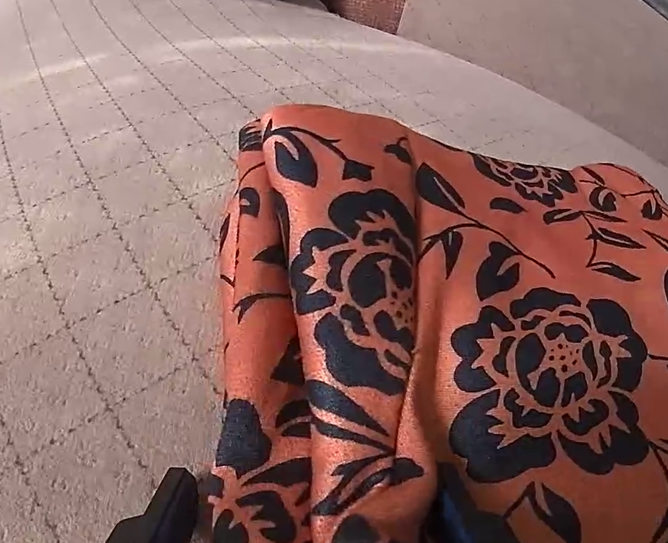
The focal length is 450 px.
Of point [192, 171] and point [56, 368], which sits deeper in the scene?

Point [192, 171].

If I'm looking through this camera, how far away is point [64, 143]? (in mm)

Roughly 188 millimetres.

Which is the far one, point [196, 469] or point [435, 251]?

Point [435, 251].

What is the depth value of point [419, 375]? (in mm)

Roughly 116 millimetres.

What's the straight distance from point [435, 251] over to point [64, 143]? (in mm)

Roughly 178 millimetres.

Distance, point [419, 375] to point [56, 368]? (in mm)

Roughly 107 millimetres.

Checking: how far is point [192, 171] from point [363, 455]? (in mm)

Roughly 148 millimetres.

